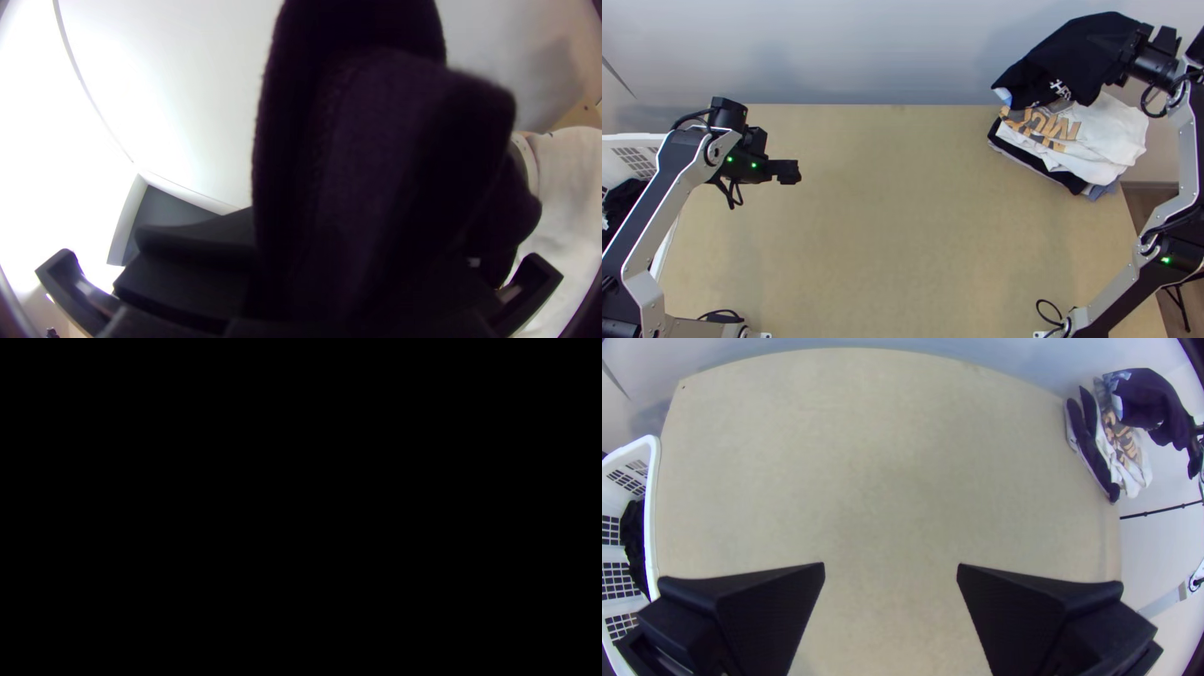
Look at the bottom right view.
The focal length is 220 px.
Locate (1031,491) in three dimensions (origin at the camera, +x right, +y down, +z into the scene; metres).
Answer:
(0.238, -0.029, 0.366)

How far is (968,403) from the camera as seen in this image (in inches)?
14.13

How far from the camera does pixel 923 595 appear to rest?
0.913 feet

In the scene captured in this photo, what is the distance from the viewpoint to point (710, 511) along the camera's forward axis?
0.22 metres

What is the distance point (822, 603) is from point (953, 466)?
26.1cm

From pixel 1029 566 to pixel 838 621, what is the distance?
0.32 meters

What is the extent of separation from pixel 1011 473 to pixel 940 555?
0.654 feet

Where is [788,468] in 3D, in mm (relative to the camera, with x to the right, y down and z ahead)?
(-146, -50, 257)

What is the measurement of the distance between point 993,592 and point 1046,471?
0.43 metres

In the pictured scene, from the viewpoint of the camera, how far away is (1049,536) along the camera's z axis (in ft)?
1.20

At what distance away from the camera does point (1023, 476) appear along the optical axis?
1.202ft

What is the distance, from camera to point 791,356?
28.4 centimetres

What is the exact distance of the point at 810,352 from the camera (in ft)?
0.96

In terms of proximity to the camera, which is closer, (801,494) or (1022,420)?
(801,494)

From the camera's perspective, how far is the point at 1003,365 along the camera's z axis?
510 mm

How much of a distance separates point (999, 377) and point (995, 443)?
19.3 cm

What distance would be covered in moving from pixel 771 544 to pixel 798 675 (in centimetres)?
18.5

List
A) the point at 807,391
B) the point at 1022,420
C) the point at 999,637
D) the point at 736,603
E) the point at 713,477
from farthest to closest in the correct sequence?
the point at 1022,420 → the point at 807,391 → the point at 713,477 → the point at 999,637 → the point at 736,603

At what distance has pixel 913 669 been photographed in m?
0.26

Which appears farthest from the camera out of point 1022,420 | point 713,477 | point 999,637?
point 1022,420

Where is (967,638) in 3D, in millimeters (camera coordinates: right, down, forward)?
(100, 196, 286)

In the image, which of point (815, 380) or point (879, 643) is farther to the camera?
point (815, 380)
